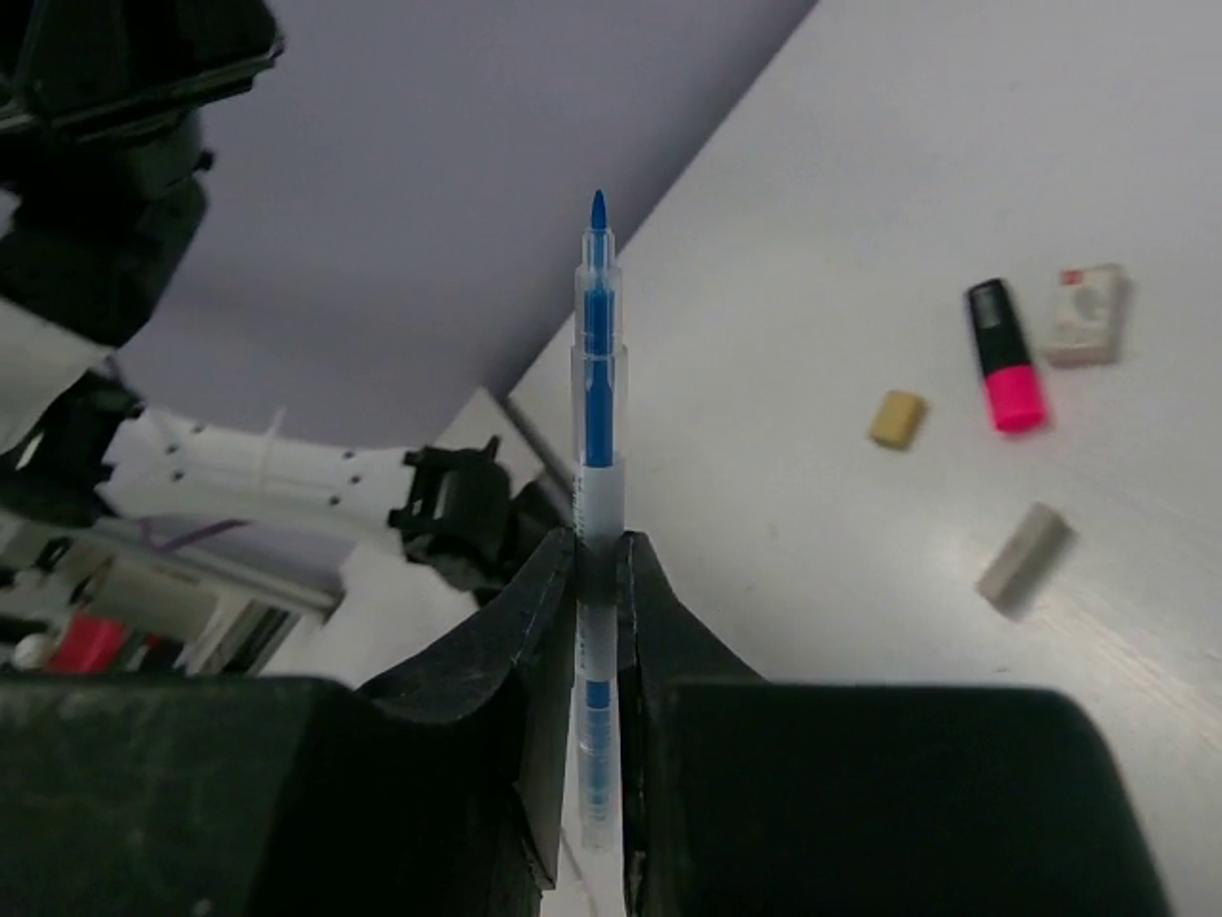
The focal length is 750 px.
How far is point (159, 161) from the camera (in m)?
0.266
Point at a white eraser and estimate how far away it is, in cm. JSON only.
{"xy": [1083, 335], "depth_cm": 39.4}
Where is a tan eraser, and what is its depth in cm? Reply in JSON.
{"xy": [1028, 553], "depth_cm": 35.9}
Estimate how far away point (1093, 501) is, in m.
0.367
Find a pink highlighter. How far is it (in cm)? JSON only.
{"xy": [1007, 371], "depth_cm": 41.2}
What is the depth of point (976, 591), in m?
0.385
